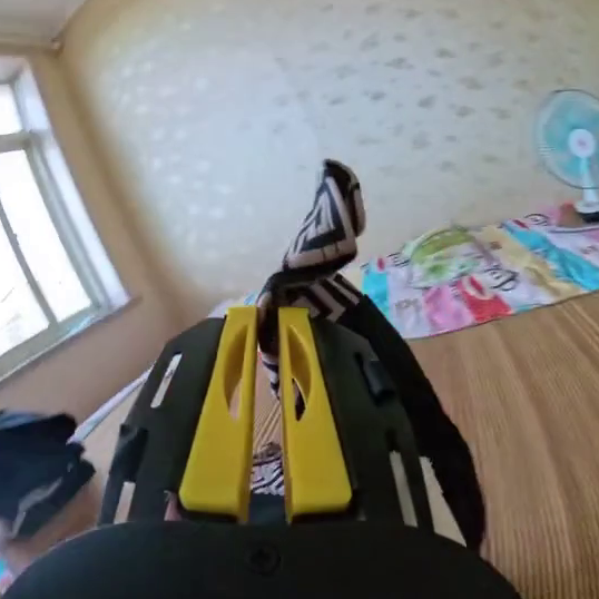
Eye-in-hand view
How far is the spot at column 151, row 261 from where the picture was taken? 1.802 metres
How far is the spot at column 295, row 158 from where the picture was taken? 1.328 metres
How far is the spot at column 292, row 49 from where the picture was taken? 1.113 metres
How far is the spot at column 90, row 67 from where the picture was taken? 1.360 metres
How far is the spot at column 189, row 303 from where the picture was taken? 1.858 metres
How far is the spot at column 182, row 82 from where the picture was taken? 1.291 metres
